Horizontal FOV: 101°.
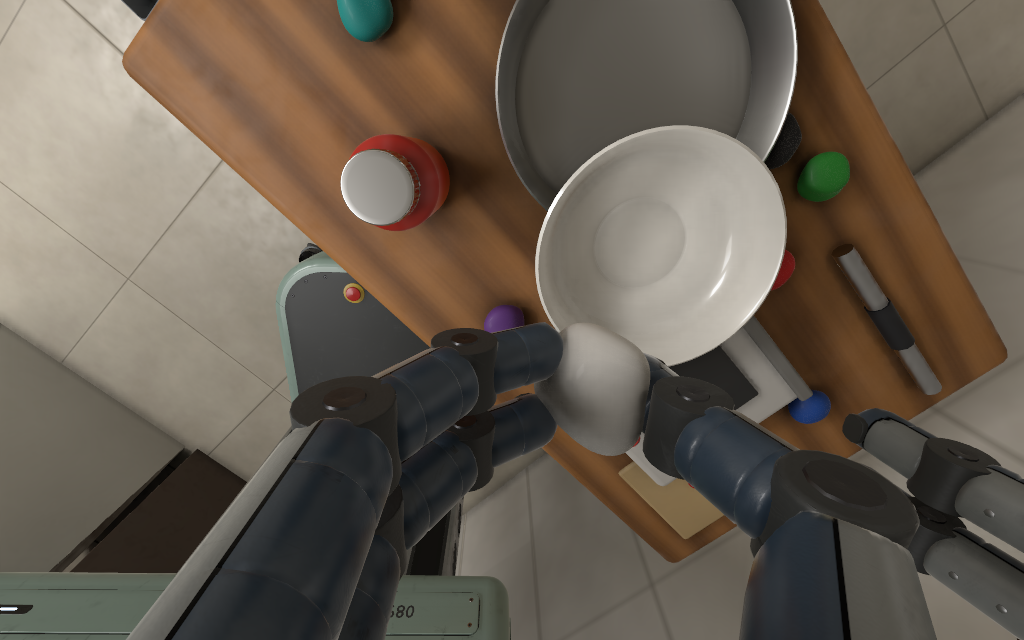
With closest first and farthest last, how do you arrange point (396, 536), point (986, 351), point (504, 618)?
point (396, 536) → point (504, 618) → point (986, 351)

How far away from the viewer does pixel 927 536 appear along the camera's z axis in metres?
0.128

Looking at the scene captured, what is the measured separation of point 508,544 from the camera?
1.271 metres

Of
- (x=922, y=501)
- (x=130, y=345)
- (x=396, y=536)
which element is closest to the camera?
(x=396, y=536)

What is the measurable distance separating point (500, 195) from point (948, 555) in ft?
1.004

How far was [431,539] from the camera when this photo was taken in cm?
74.9

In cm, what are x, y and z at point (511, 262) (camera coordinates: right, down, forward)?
(0.0, -4.9, 36.1)

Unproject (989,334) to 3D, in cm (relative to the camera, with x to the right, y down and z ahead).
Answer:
(44.1, 1.3, 39.5)

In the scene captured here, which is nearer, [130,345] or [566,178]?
[566,178]

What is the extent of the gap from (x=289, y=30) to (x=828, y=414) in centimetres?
56.8

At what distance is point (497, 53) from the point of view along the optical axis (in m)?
0.306

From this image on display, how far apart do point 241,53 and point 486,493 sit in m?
1.476

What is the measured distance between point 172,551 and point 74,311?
0.753m

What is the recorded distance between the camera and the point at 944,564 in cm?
12.4

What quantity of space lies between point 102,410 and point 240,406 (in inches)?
15.21

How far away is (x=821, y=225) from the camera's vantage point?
355mm

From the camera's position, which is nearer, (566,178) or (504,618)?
(566,178)

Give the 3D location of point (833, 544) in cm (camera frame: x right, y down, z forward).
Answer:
(4.6, 3.2, 6.2)

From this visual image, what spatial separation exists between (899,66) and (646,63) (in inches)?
48.88

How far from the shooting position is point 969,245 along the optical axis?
902mm

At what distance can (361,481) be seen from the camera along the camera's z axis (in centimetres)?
6.1

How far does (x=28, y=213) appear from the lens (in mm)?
1152

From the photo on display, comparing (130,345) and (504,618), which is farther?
(130,345)
